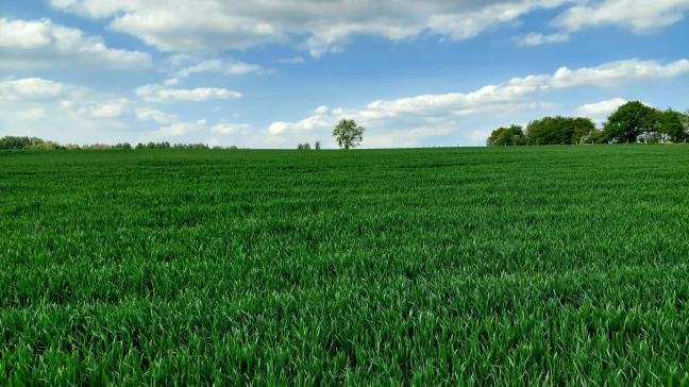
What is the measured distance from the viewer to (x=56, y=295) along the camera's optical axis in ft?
12.7

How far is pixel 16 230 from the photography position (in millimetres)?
6750

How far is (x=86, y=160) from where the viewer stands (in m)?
34.0

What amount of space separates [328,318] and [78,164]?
29.5 metres

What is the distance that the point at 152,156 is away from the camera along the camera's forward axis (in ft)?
130

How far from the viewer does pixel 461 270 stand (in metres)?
4.31

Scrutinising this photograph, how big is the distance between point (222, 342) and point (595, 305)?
2.80 meters

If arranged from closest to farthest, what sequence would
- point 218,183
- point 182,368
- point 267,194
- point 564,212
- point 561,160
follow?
point 182,368 → point 564,212 → point 267,194 → point 218,183 → point 561,160

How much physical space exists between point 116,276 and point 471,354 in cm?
344

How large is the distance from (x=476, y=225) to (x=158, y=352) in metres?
5.36

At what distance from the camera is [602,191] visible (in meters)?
11.5

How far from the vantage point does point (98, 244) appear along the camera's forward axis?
568cm

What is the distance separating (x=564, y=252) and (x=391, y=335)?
10.4 ft

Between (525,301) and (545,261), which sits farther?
(545,261)

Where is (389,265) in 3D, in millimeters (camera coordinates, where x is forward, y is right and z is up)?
(4539, 476, -755)

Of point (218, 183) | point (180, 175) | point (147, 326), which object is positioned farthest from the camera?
point (180, 175)

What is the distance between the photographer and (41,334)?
9.70 feet

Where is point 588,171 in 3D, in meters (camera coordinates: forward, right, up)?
(19.08, 10.79, 0.96)

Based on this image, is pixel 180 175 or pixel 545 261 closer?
pixel 545 261

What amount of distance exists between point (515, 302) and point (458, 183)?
11525 mm

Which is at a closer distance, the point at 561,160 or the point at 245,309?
the point at 245,309

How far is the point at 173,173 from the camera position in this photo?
1938 centimetres

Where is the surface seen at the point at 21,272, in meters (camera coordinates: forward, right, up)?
(4.32, -3.24, -0.79)
